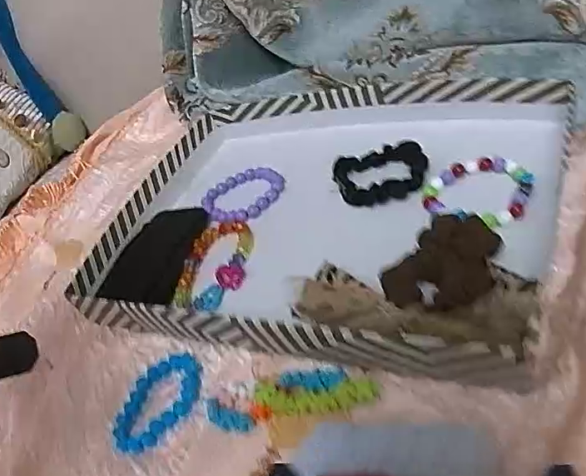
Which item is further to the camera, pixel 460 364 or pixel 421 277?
pixel 421 277

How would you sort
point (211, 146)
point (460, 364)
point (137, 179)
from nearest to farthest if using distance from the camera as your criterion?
point (460, 364) → point (211, 146) → point (137, 179)

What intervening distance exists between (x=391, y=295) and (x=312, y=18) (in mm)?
374

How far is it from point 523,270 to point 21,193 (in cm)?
83.0

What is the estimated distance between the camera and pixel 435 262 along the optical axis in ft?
0.829

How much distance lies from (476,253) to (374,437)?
0.378ft

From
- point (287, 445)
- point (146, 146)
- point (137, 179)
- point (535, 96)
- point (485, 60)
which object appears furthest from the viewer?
point (146, 146)

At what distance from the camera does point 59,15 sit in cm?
74.4

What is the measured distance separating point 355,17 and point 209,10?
162 millimetres

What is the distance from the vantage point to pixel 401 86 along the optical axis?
0.382 meters

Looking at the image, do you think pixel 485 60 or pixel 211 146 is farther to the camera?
pixel 211 146

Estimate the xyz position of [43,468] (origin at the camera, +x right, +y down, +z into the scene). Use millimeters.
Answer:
(-179, 141, 296)

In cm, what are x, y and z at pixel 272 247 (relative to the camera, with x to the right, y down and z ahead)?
(-1.4, 0.6, 35.2)

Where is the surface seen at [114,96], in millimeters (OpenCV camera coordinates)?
(-308, -247, 814)

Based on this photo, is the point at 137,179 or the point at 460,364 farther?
the point at 137,179

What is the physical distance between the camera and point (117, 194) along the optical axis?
55.7 centimetres

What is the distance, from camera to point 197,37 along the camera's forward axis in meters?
0.543

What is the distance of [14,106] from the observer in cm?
83.1

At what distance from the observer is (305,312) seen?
9.94 inches

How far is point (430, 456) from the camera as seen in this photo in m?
0.164

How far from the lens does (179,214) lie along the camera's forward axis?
398mm

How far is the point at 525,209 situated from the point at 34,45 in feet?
2.909
